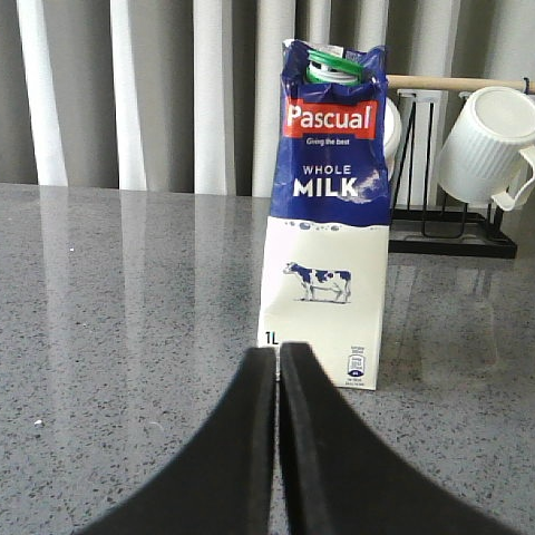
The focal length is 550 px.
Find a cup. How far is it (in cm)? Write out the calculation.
Location: (497, 128)
Endpoints: (472, 202), (528, 97)
Apparent span = √((528 - 472)² + (202 - 97)²) = 119 px
Physical span ≈ 11.3 cm
Distance from the camera = focal length · physical span / apparent span = 550 · 11.3 / 119 = 52.2 cm
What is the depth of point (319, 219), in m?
0.291
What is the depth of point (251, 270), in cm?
50.9
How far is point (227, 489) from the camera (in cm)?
6.6
